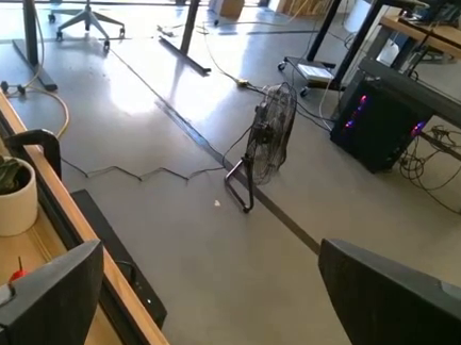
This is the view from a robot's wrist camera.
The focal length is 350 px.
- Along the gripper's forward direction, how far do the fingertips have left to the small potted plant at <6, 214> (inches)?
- 11.4 in
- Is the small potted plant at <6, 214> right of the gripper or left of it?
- Left
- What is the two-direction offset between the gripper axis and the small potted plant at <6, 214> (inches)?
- 9.1 in to the left, then 4.7 in down
